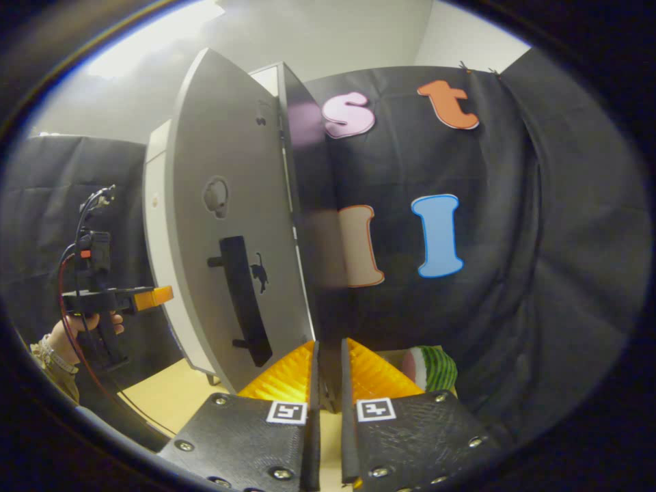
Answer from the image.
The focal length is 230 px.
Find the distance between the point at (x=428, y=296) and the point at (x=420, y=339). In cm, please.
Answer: roughly 17.5 cm
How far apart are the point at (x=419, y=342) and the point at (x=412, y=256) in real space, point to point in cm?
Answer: That's roughly 32.0 cm.
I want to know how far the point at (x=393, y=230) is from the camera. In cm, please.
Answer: That's 59.2 cm.
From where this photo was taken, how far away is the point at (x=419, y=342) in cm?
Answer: The depth is 61.4 cm.
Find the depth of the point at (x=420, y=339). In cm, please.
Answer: 61.3 cm.
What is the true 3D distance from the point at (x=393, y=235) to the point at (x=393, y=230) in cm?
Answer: Straight line: 1.5 cm.
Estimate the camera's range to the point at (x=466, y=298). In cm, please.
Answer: The depth is 54.9 cm.
